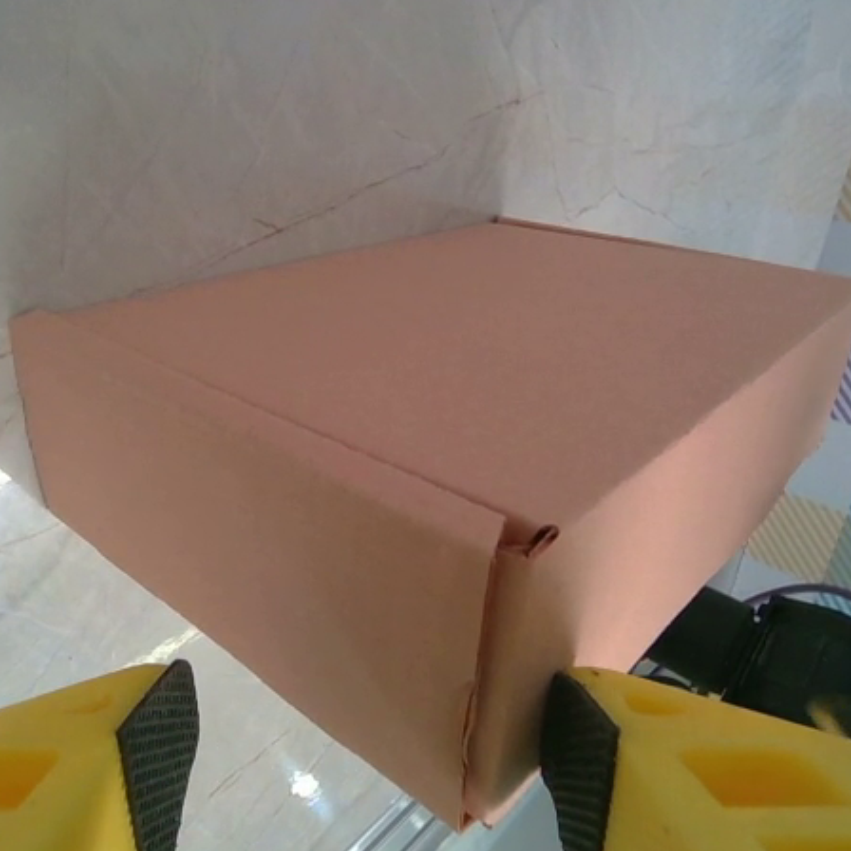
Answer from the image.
how far to the paper box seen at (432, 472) from the fingertips
Answer in cm. Just the number. -> 3.2
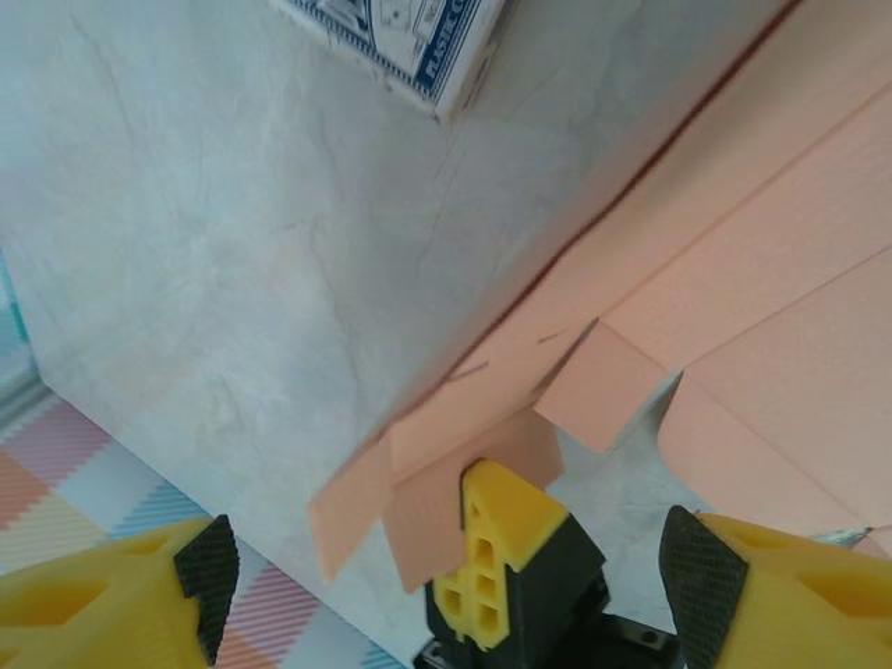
how far to the blue-white card pack from the fingertips
Answer in cm. Just the number. -> 14.3
